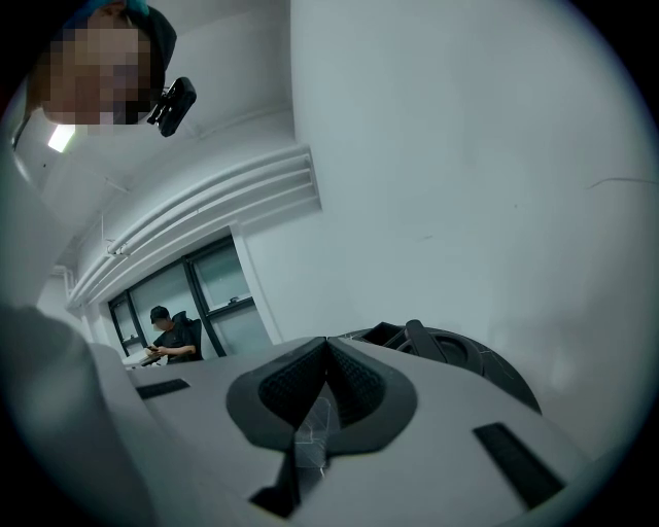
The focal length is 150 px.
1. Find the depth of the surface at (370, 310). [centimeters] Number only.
118.0
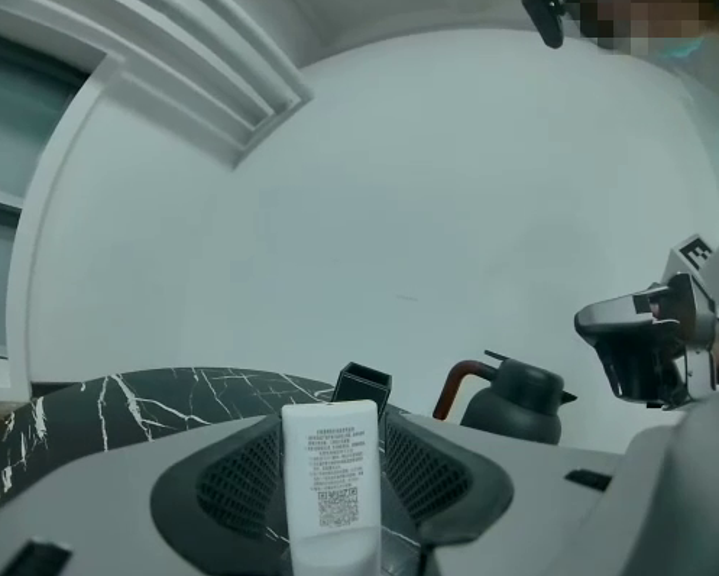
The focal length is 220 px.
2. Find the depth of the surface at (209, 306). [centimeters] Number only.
98.6
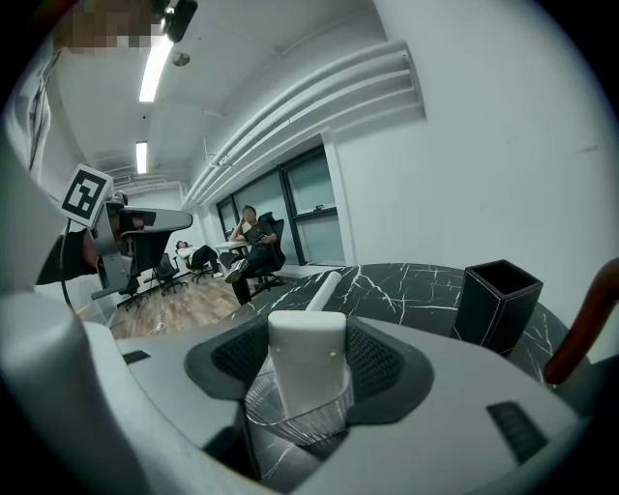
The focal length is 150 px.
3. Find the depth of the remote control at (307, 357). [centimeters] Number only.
8.4
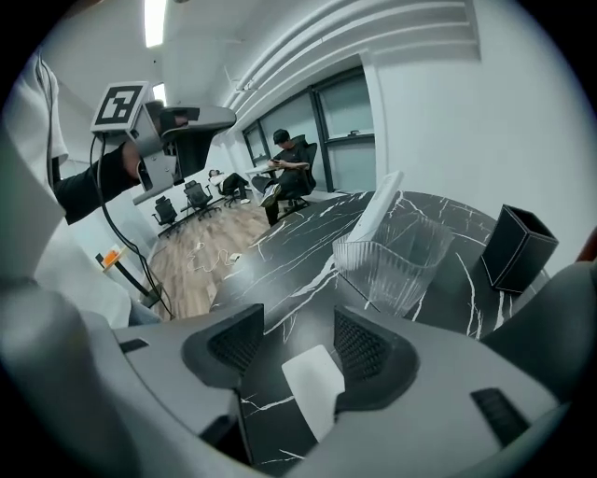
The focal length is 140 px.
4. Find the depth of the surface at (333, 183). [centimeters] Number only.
228.7
